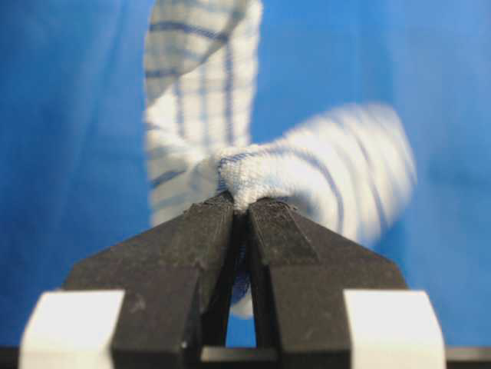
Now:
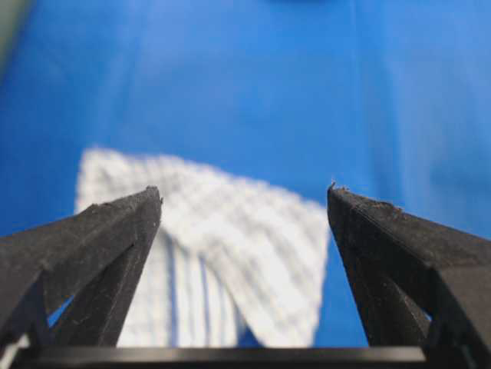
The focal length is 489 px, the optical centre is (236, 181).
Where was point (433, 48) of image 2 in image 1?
[433, 30]
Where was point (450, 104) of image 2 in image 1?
[449, 86]
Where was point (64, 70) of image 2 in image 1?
[49, 30]
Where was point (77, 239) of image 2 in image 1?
on the gripper
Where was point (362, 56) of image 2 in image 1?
[361, 34]
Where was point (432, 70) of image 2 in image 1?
[431, 51]
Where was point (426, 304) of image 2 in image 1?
on the gripper
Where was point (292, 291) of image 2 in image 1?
hidden
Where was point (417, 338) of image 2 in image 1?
on the gripper
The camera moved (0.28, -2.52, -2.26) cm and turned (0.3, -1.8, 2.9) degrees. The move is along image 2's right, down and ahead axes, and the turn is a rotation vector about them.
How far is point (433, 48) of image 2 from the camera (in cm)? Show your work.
Match in image 1: (433, 30)
Lens distortion: small
With the camera's turn undone = (433, 30) rotated by (-0.3, 1.8, -2.9) degrees = (443, 21)
Parallax in y = 21 - 48 = -27 px
Pixels from centre = 21 - 181 = -160 px
Depth = (focal length × move down - pixels from centre × move ahead) / parallax = (489 × (-2.52) - (-160) × (-2.26)) / (-27) = (-1232.28 - 361.6) / (-27) = -1593.88 / (-27) = 59.0 cm
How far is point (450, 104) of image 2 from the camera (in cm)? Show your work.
Match in image 1: (449, 86)
Lens distortion: small
With the camera's turn undone = (449, 86) rotated by (-0.3, 1.8, -2.9) degrees = (462, 76)
Parallax in y = 76 - 104 = -28 px
Pixels from centre = 76 - 181 = -105 px
Depth = (focal length × move down - pixels from centre × move ahead) / parallax = (489 × (-2.52) - (-105) × (-2.26)) / (-28) = (-1232.28 - 237.3) / (-28) = -1469.58 / (-28) = 52.5 cm
